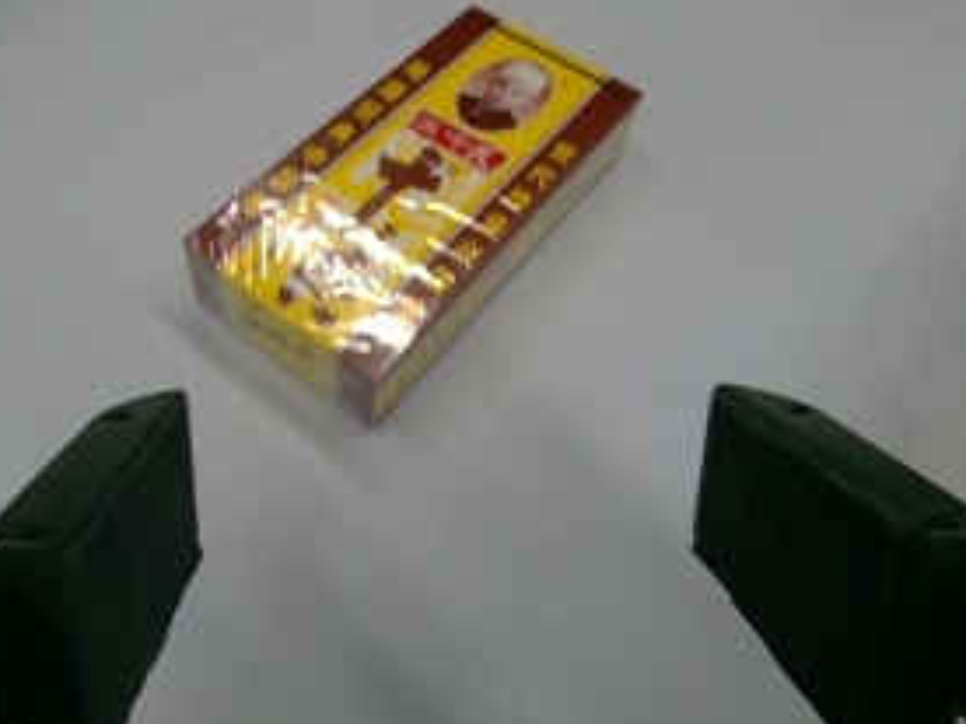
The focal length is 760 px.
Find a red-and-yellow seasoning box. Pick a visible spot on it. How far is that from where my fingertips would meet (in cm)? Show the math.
Where the fingertips would meet: pixel (444, 425), depth ≈ 11.2 cm
Red-and-yellow seasoning box: pixel (355, 253), depth ≈ 17.5 cm
Ahead = object depth - fingertip depth = 17.5 - 11.2 = 6.3 cm
Right of the fingertips ≈ -1.5 cm
Down from the fingertips ≈ -3.6 cm
Distance = √(ahead² + right² + down²) = √(6.3² + (-1.5)² + (-3.6)²) = 7.4 cm
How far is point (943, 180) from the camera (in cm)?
23.2
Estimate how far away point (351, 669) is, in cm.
15.5
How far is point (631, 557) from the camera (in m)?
0.170
